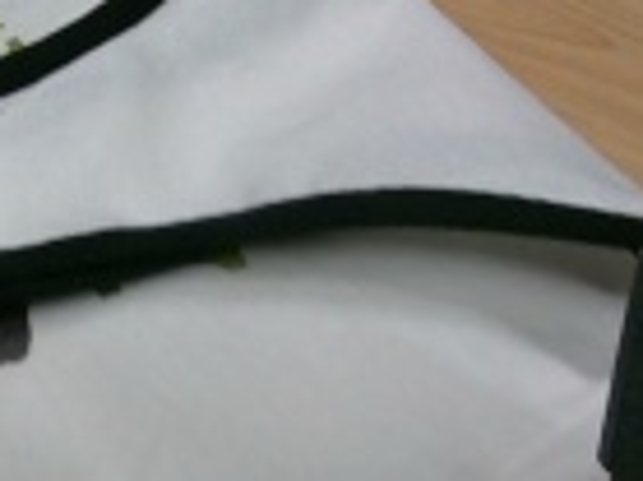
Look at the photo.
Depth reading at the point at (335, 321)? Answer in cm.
18.2
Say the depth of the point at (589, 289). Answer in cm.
19.3
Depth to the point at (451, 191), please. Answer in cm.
18.3
